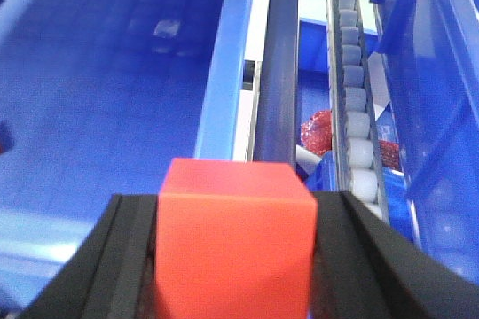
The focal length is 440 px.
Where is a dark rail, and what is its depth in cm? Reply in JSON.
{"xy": [278, 56], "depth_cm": 50.9}
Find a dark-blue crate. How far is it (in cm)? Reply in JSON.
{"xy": [105, 56], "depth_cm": 50.1}
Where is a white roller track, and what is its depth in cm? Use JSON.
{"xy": [351, 74], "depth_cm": 53.3}
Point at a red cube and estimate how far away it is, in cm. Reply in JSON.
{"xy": [232, 255], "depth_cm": 9.1}
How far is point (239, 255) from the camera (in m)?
0.091
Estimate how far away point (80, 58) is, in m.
0.496
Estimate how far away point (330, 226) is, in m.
0.100
